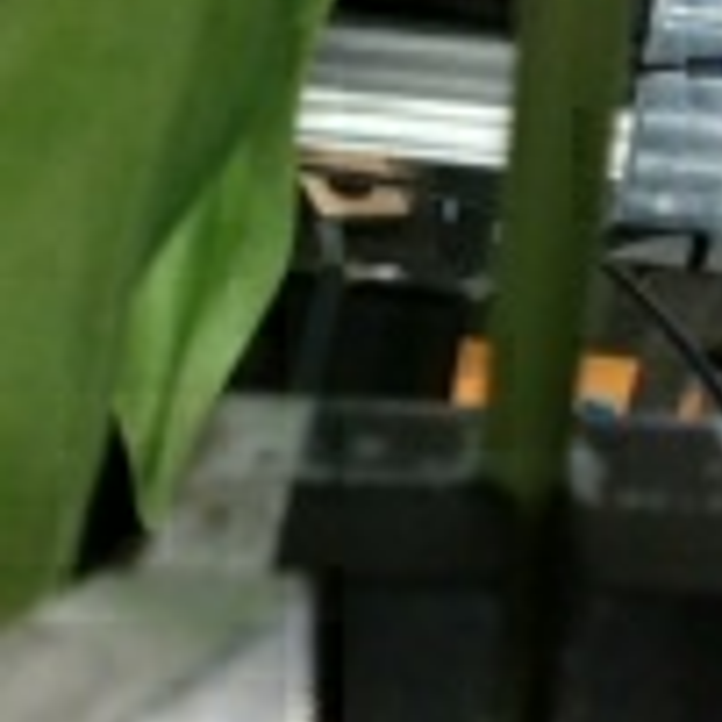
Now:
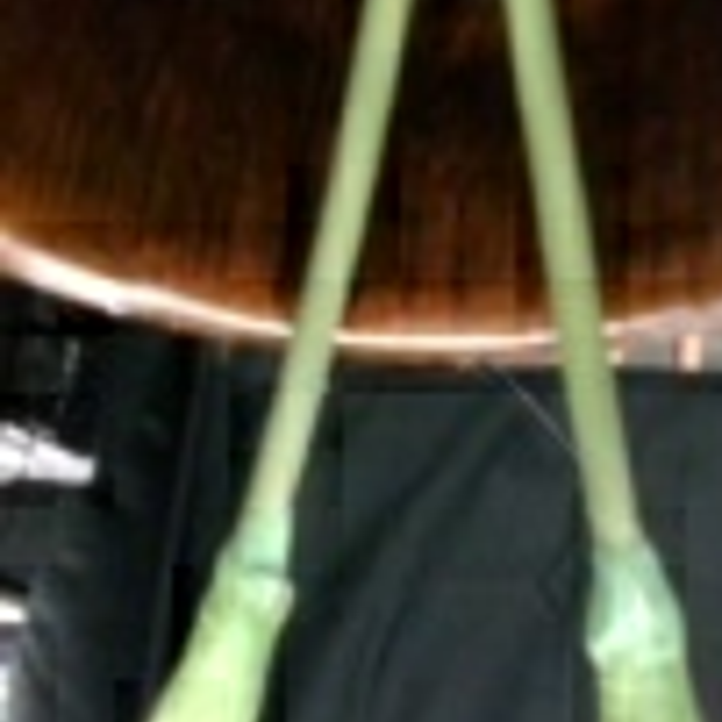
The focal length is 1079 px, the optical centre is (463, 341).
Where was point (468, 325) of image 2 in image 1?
out of view
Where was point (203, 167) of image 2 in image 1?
out of view
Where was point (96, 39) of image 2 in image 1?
out of view
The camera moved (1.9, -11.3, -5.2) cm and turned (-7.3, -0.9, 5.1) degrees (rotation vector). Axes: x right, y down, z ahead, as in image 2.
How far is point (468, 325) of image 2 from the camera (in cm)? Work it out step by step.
Same point in image 1: out of view, so can't triangulate
Estimated depth ≈ 11.0 cm
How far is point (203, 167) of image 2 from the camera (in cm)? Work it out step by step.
Same point in image 1: out of view, so can't triangulate
Estimated depth ≈ 11.3 cm
